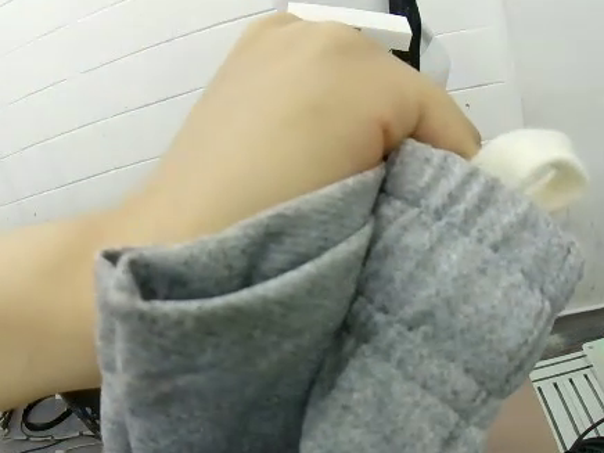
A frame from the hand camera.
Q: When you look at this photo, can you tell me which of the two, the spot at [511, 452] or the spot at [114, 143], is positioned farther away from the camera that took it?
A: the spot at [114, 143]
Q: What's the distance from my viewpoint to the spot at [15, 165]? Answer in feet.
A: 5.9 feet
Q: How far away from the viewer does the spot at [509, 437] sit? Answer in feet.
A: 1.6 feet
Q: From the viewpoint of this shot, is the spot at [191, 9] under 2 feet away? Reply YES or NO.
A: NO
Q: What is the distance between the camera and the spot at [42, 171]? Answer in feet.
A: 5.9 feet
